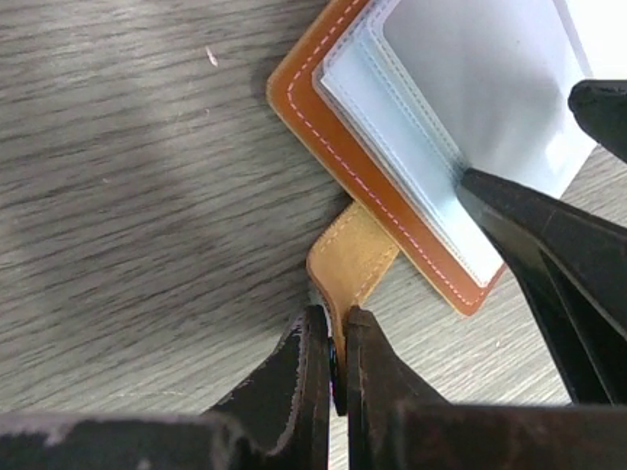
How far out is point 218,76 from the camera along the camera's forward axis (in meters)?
0.121

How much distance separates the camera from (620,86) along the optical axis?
14.0 cm

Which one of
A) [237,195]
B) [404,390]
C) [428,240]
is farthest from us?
[428,240]

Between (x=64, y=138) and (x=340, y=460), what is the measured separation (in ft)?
0.405

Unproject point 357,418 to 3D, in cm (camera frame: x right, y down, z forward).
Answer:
(0.6, 2.6, 7.9)

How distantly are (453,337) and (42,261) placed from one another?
0.128m

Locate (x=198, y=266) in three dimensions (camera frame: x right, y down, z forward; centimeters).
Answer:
(-2.6, 0.7, 13.1)

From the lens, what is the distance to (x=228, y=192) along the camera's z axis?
5.11 inches

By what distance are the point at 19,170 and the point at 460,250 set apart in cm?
11.5

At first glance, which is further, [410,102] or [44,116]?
[410,102]

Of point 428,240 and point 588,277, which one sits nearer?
point 588,277

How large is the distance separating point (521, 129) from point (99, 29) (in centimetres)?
11.7

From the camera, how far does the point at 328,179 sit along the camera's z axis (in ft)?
0.469

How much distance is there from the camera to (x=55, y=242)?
0.373 feet

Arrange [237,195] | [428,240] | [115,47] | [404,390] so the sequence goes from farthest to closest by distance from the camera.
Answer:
[428,240] → [237,195] → [115,47] → [404,390]

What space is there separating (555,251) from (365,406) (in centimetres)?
5.6

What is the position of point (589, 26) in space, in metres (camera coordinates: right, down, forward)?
(0.084, -0.064, 0.170)

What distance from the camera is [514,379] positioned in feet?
0.710

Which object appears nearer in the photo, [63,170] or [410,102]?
[63,170]

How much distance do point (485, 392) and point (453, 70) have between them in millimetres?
122

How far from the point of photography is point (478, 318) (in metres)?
0.192

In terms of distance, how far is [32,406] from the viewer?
0.397 feet

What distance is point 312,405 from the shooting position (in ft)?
0.277
